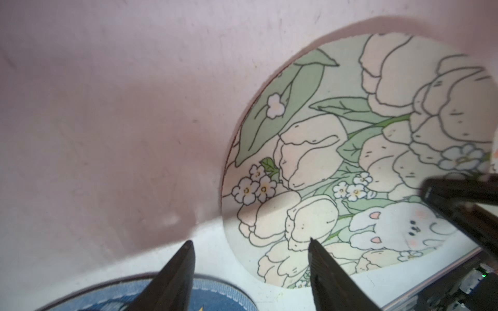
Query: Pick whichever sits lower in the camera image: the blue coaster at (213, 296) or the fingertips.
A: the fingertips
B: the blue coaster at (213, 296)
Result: B
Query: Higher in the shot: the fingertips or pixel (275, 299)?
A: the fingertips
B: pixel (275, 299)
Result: A
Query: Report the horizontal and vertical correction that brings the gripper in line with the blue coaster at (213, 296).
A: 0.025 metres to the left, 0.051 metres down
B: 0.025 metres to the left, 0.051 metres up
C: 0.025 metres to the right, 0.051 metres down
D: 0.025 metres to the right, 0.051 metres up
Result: A
